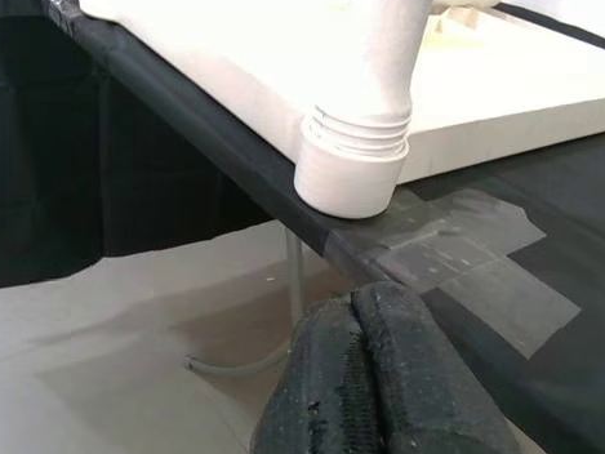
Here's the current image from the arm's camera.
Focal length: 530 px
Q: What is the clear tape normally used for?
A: Sticking or holding things in place
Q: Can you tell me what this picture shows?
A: A dark gripper is near the edge of a black-covered table, where a white cylindrical object with a ridged end sits beside a large white board-like piece, with clear tape on the cover and a pale floor below.
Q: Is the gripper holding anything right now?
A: No, it doesn't appear to be holding anything
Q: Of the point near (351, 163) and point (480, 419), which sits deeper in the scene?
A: the point near (351, 163)
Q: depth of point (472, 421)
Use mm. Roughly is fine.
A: 60 millimeters
